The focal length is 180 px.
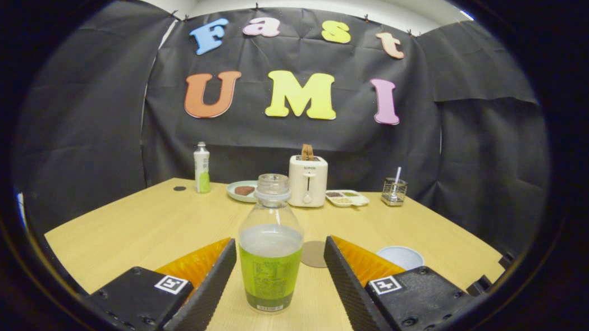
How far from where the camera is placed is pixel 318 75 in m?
0.823

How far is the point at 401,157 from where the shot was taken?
0.857 metres

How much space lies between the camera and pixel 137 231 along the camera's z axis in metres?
0.258

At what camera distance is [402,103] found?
82.8 cm

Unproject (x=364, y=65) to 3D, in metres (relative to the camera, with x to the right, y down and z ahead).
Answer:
(0.411, -0.648, 0.820)

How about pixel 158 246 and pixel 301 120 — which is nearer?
pixel 158 246

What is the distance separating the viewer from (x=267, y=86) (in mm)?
810

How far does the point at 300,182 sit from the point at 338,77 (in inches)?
27.06

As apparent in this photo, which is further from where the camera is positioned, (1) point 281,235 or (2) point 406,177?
(2) point 406,177

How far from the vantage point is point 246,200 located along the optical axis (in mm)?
559

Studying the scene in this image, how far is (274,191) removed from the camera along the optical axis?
13.8 cm

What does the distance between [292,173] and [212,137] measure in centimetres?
47.9

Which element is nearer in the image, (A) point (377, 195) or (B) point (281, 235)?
(B) point (281, 235)

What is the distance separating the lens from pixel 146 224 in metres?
0.302

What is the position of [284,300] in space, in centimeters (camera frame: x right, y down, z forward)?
(-0.6, 16.5, 13.8)

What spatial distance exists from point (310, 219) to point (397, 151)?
68.1 centimetres

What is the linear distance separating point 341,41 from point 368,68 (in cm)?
26.5

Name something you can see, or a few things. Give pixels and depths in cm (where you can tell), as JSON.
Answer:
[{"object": "white toaster", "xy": [307, 180], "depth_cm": 55.4}, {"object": "round brown coaster", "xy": [313, 254], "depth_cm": 31.2}, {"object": "uncapped clear bottle", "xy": [271, 244]}, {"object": "divided snack tray", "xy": [346, 197], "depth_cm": 64.7}, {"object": "wooden table", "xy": [150, 228], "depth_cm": 29.3}, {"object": "pale blue cup", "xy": [401, 257], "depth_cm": 18.2}]
